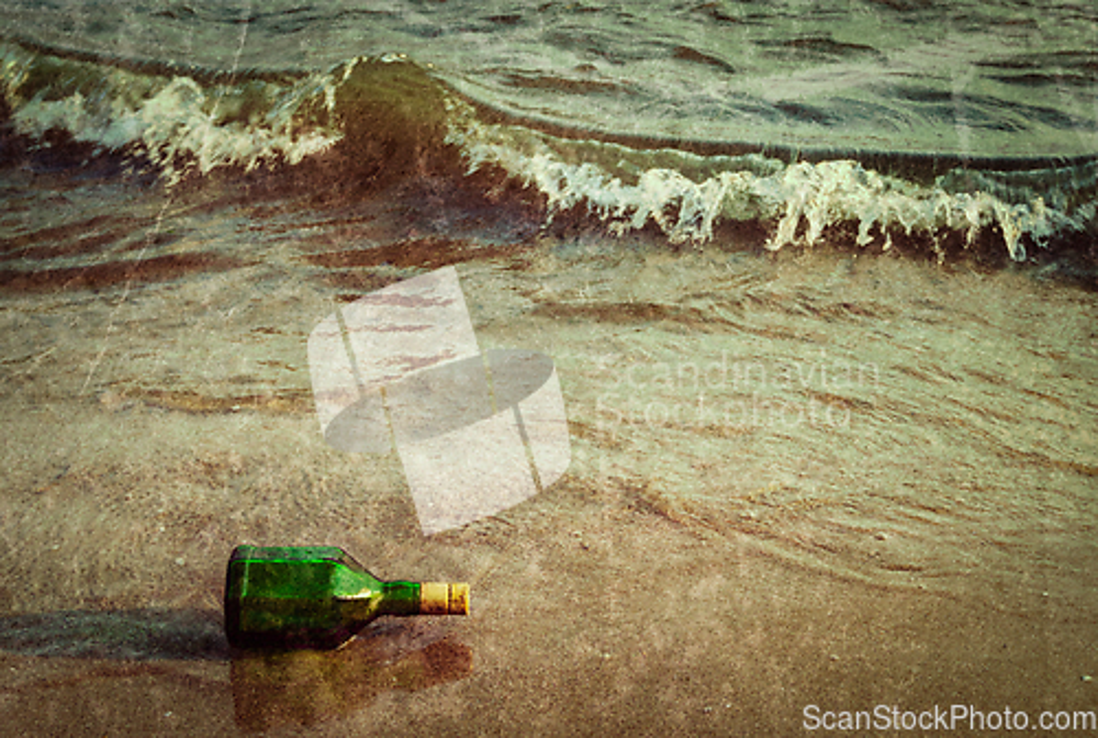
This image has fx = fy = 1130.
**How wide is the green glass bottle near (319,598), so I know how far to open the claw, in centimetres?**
I'd say 9.4 centimetres.

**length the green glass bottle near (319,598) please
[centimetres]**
That's around 23.2 centimetres.

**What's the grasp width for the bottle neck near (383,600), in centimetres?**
Just about 3.0 centimetres.

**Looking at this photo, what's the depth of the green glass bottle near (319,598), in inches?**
It's roughly 42.6 inches from the lens.

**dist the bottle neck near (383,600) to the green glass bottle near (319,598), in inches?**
2.4 inches

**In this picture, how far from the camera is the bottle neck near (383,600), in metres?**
Close to 1.095 metres.

